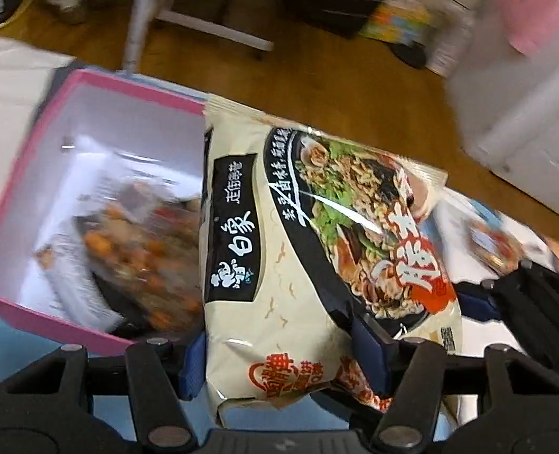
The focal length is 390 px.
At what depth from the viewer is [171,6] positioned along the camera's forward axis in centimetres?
111.8

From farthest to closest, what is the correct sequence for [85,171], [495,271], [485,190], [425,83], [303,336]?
[425,83], [485,190], [495,271], [85,171], [303,336]

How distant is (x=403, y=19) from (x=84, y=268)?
1641mm

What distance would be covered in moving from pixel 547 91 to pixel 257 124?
1.366 meters

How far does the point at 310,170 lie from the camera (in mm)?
179

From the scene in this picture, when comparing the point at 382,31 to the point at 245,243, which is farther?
the point at 382,31

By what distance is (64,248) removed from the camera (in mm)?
311

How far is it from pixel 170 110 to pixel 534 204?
70.14 inches

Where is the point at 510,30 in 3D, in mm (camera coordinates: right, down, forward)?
(865, -744, 1165)

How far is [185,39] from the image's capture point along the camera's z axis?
1.109m

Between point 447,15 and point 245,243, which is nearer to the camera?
point 245,243

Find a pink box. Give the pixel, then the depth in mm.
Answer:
[8, 199], 222 mm

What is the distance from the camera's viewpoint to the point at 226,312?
0.138m

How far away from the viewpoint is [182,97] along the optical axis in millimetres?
305

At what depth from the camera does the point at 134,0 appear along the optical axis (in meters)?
1.099

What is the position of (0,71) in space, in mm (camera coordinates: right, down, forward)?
(-339, -190, 362)

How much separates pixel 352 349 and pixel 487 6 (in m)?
1.856

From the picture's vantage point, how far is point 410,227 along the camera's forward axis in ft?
0.613
